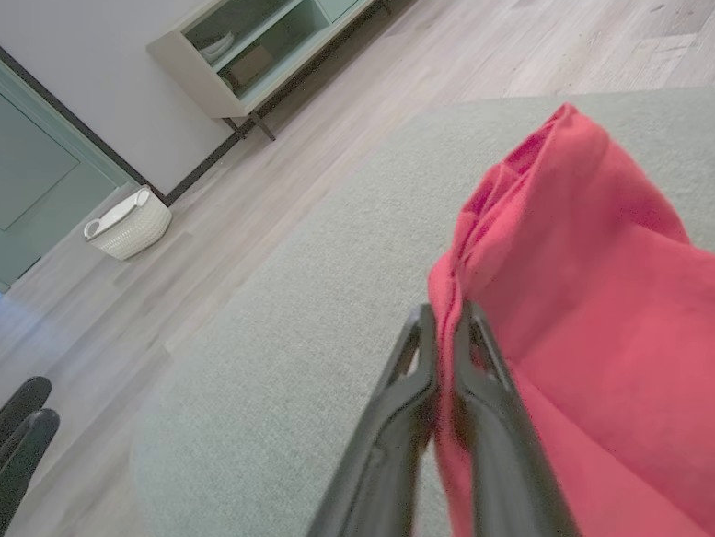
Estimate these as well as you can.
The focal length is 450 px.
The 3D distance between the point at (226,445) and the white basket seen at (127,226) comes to 183.9cm.
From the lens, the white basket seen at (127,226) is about 196.8cm away.
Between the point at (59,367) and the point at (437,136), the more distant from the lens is the point at (59,367).
